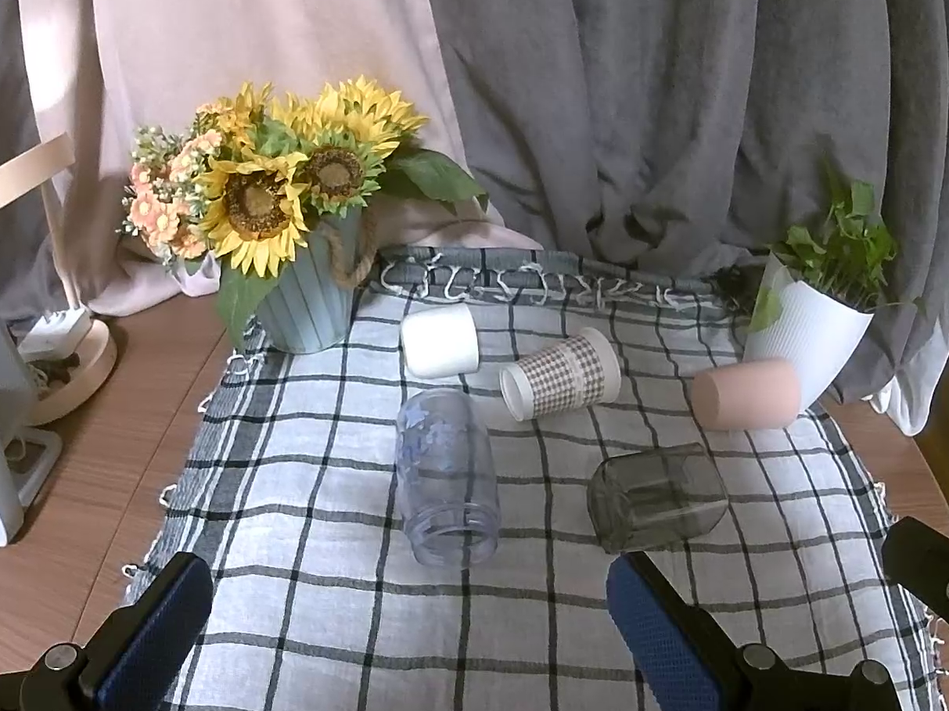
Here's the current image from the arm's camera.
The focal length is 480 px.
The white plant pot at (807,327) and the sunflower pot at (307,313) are 20.3 inches apart.
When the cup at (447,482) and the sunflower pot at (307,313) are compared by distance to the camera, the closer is the cup.
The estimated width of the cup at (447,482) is 2.6 inches.
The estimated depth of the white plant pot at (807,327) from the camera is 14.0 inches.
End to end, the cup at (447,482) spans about 5.1 inches.
